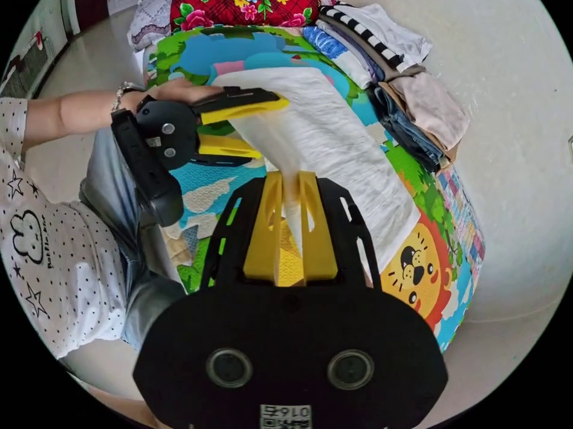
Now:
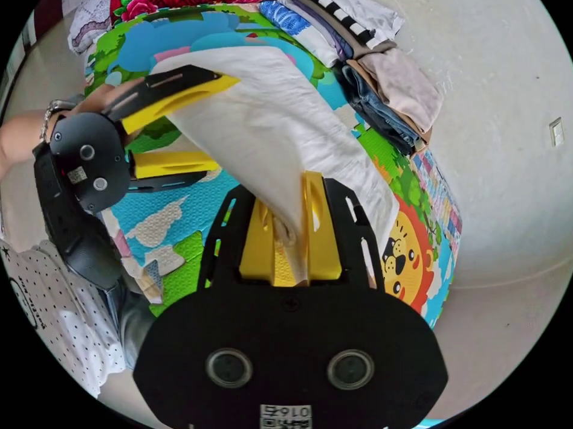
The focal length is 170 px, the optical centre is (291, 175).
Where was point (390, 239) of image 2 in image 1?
[410, 247]
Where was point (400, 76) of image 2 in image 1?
[427, 97]
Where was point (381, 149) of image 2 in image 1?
[408, 165]
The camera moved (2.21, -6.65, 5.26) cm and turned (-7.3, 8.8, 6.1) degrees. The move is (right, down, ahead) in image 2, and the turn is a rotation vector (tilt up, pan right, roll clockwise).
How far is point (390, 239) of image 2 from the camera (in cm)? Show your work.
Same point in image 1: (410, 247)
Lens distortion: too large to triangulate
Estimated depth ≈ 45.0 cm
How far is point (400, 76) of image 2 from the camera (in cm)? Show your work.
Same point in image 1: (427, 97)
Lens distortion: too large to triangulate
Estimated depth ≈ 54.8 cm
